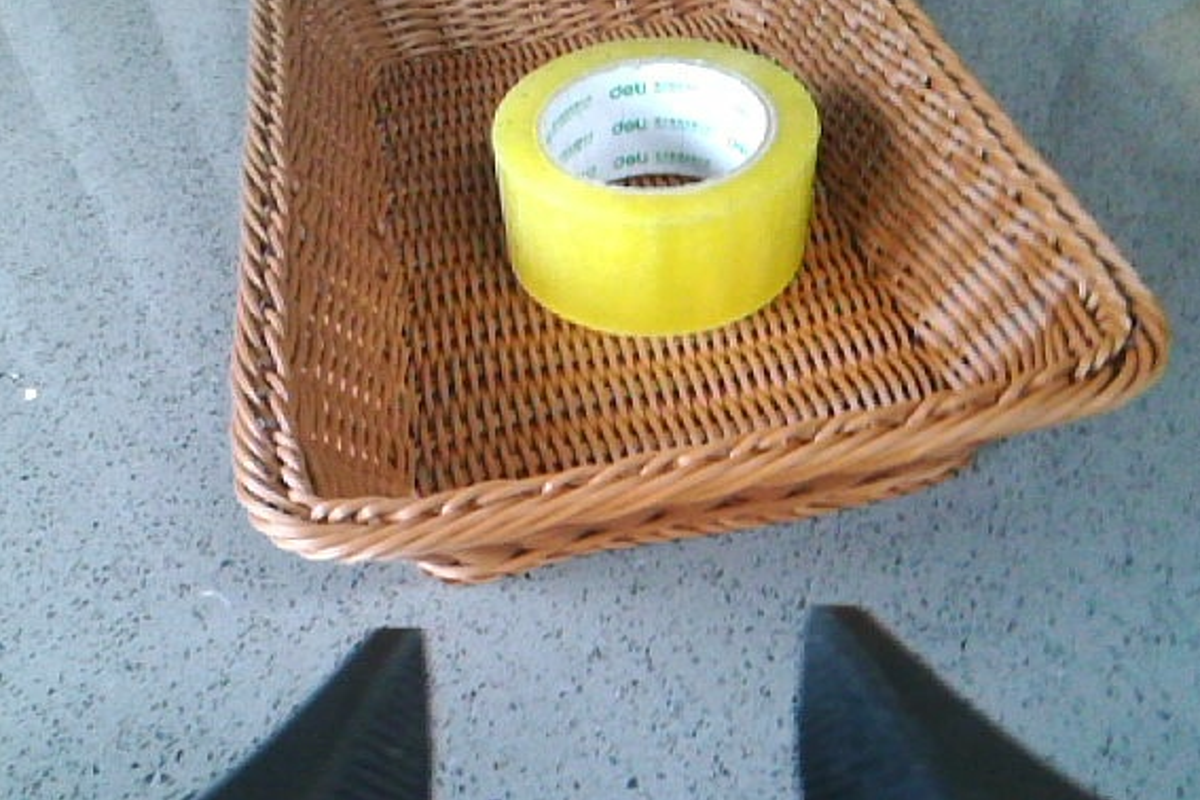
Judging by the image, how wide do you think the tape at (x=674, y=259) is? (Unit: centimetres)
Probably around 10.1 centimeters.
I'd like the distance from the camera to the tape at (x=674, y=259). (Unit: centimetres)
The depth is 32.5 centimeters.
